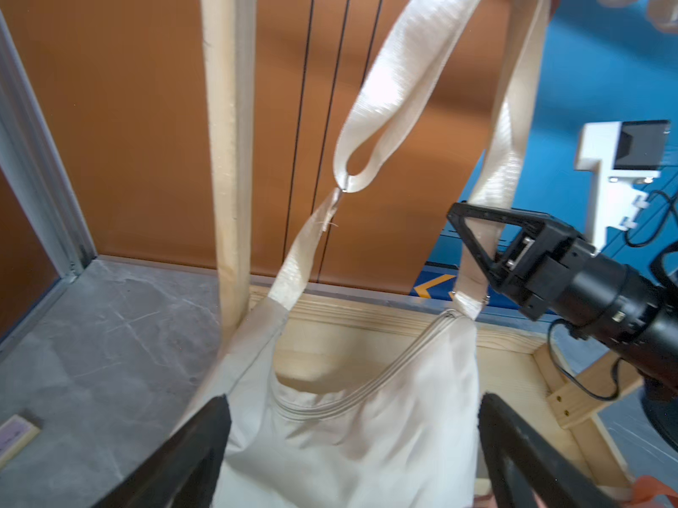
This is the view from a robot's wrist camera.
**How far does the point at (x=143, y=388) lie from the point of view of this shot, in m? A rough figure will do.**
0.38 m.

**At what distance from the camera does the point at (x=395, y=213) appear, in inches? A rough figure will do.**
Close to 19 in.

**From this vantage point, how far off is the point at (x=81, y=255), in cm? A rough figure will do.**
That's 50 cm.

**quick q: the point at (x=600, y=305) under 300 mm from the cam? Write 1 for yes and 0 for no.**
1

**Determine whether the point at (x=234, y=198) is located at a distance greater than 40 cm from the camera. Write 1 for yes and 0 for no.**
0

